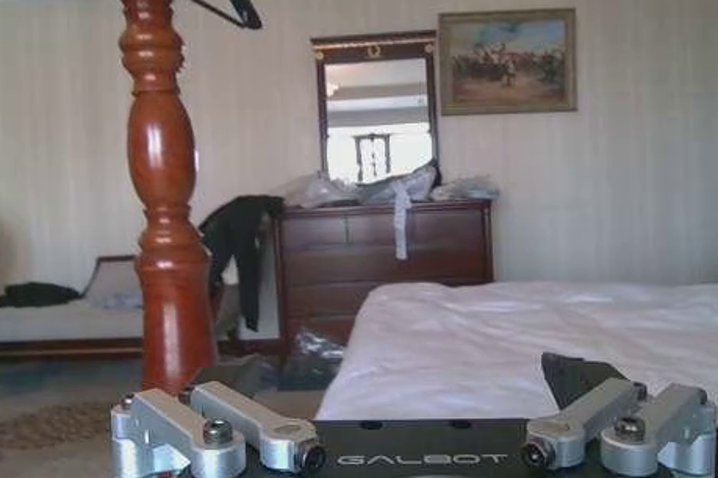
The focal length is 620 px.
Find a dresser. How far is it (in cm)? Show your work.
Position in the image: (333, 256)
Edges: (278, 279), (492, 267)
Size in pixels = √((492 − 278)² + (279 − 267)²) = 214 px
Real size ≈ 114.6 cm
Depth = focal length × real size ÷ size in pixels = 620 × 114.6 ÷ 214 = 332.0 cm
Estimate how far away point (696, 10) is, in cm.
363.2
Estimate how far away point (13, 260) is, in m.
3.889
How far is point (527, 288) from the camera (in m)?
1.723
